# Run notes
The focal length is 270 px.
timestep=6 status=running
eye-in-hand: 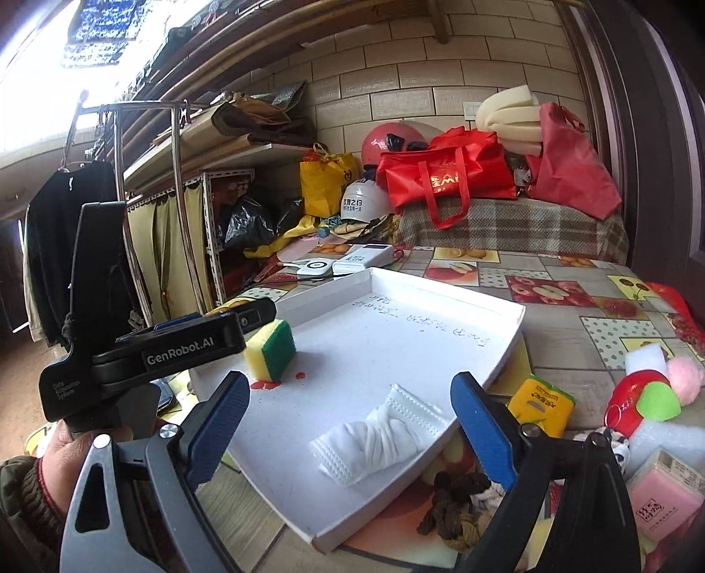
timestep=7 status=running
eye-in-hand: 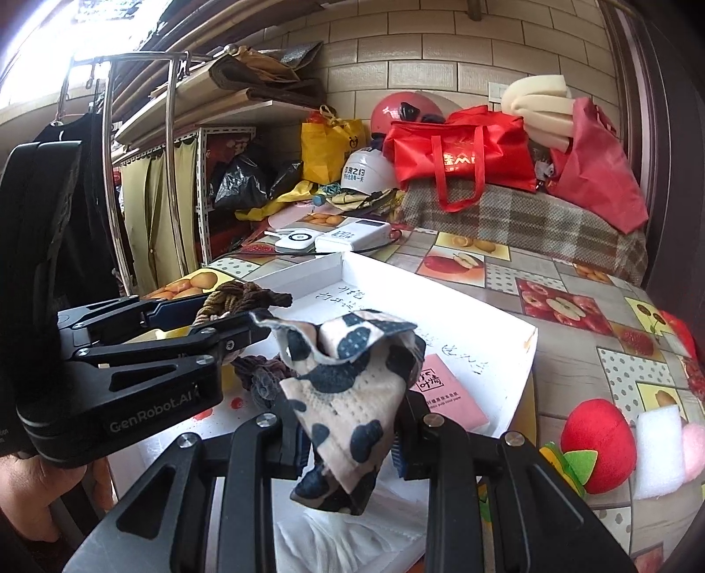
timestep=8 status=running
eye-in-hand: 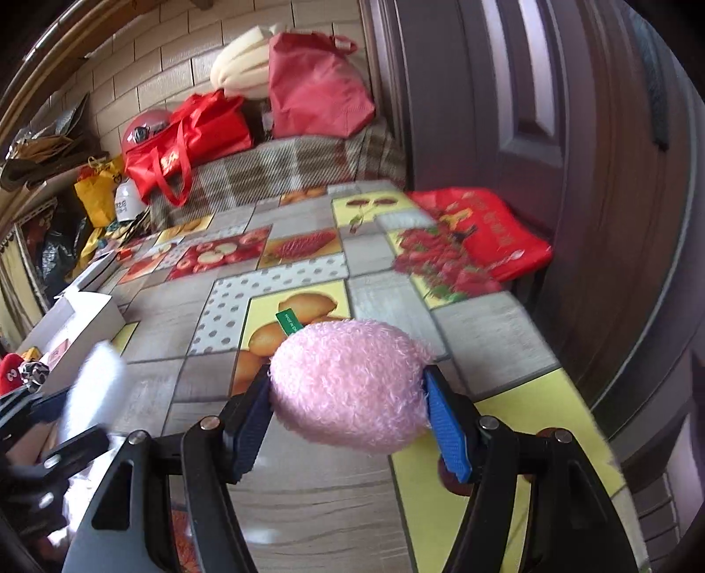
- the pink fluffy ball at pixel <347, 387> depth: 9.6 centimeters.
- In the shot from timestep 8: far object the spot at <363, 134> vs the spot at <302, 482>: The spot at <363, 134>.
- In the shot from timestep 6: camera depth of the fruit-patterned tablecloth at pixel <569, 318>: 29.0 centimeters.
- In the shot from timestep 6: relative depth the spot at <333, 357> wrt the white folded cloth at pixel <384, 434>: 13.2 centimeters.
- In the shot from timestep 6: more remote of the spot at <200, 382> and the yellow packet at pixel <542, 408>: The spot at <200, 382>.
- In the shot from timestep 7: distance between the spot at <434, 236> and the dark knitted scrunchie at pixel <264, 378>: 48.3 centimeters.
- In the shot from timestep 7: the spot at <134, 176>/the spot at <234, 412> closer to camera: The spot at <234, 412>.
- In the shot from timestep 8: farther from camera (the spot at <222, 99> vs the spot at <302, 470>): The spot at <222, 99>.
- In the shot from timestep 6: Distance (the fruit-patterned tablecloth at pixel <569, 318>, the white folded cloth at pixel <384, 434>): 32.6 centimeters.
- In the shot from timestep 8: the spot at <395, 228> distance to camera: 34.0 centimeters.
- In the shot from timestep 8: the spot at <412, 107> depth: 52.3 centimeters.
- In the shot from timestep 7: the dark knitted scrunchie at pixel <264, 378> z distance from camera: 15.9 centimeters.
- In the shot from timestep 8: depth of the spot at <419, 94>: 50.2 centimeters.
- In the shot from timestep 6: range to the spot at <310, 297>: 36.4 centimeters.
